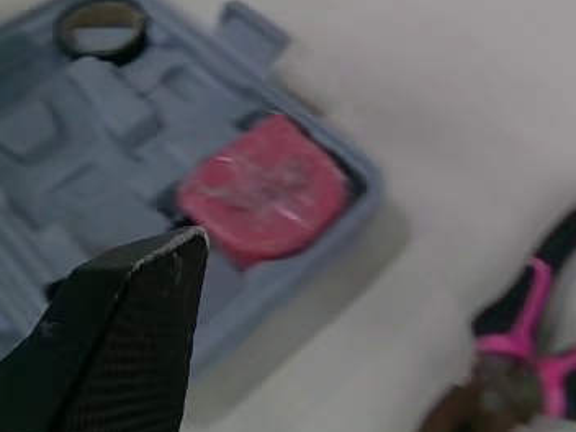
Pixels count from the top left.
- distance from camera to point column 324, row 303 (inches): 9.6
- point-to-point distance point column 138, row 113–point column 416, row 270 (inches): 5.4
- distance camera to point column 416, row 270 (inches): 9.7
